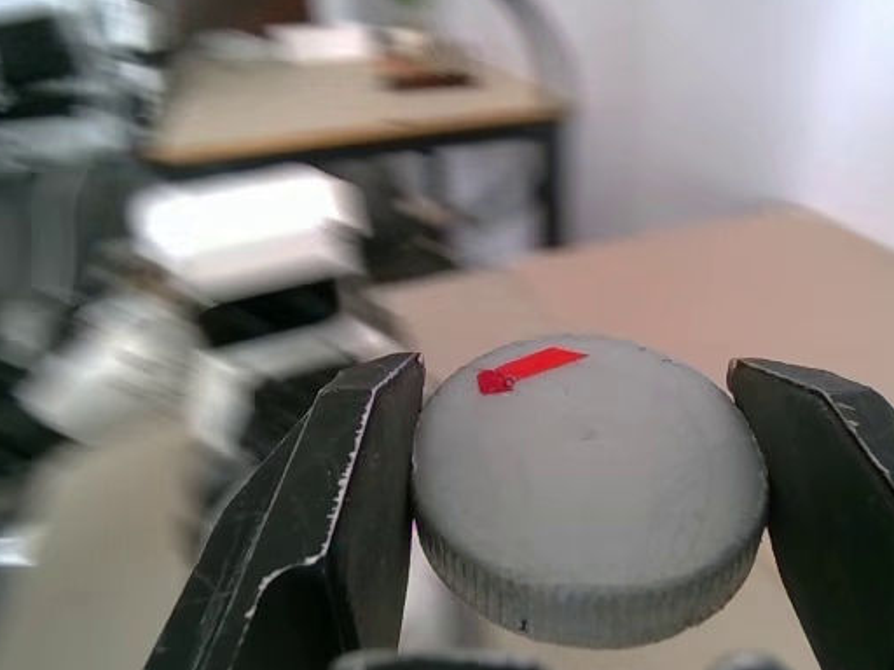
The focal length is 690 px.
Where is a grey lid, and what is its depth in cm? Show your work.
Location: (591, 499)
Edges: (414, 491), (765, 491)
Size in pixels = 765 − 414 = 351 px
Actual size ≈ 4.3 cm
Distance = focal length × actual size / size in pixels = 690 × 4.3 / 351 = 8.5 cm
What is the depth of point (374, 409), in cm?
7.7
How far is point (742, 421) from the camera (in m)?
0.094
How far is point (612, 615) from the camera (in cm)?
7.3
